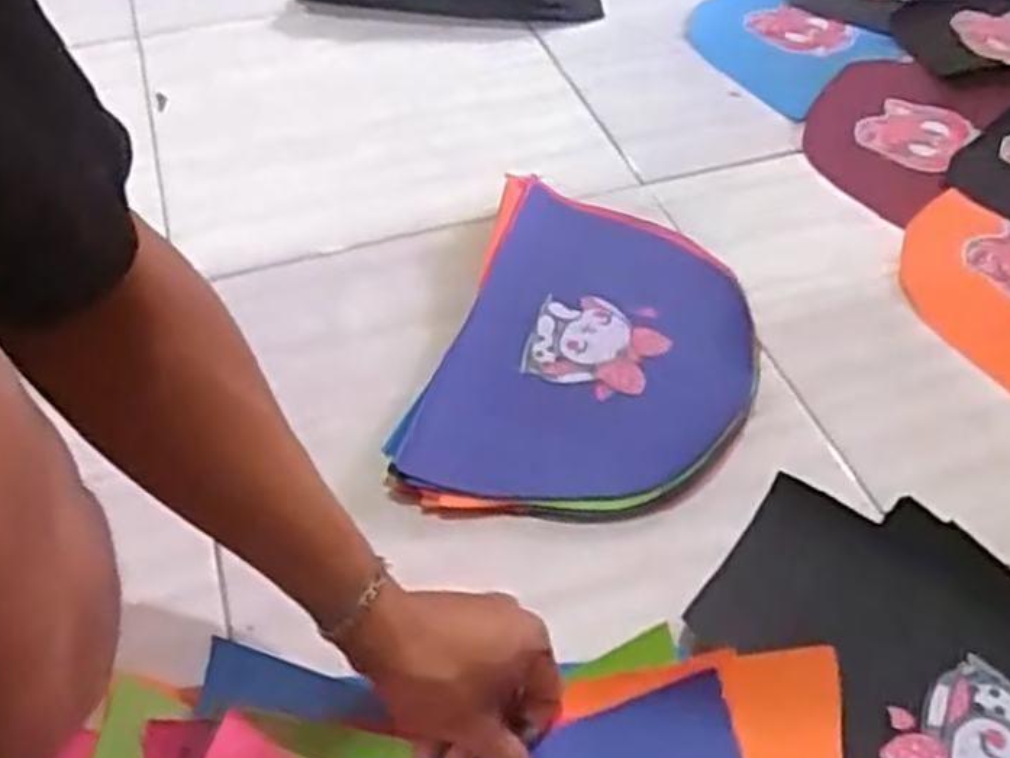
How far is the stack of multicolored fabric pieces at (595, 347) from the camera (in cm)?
69.9
